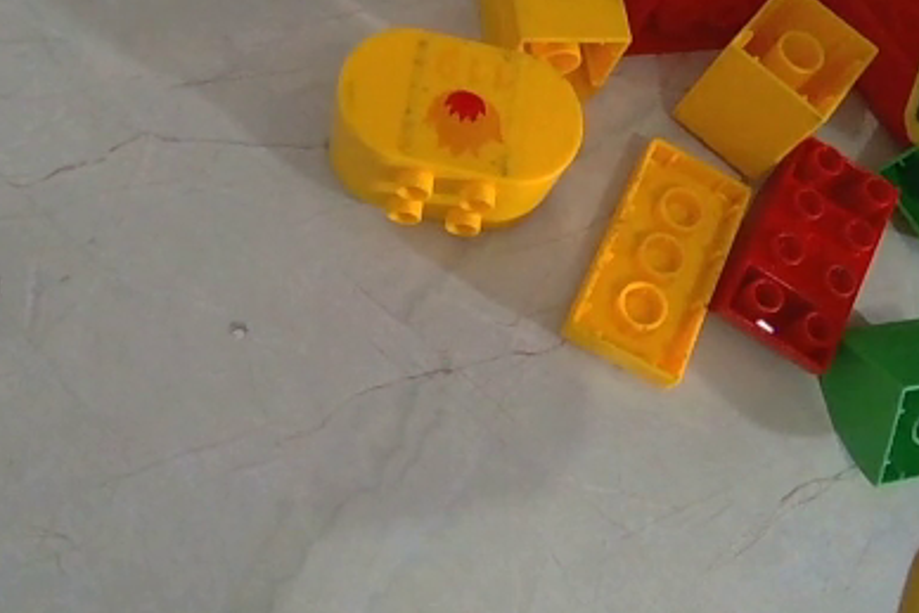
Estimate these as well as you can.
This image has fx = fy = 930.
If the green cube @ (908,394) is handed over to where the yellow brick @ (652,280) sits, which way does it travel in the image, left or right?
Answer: left
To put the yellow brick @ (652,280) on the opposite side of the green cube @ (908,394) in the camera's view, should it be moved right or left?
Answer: right
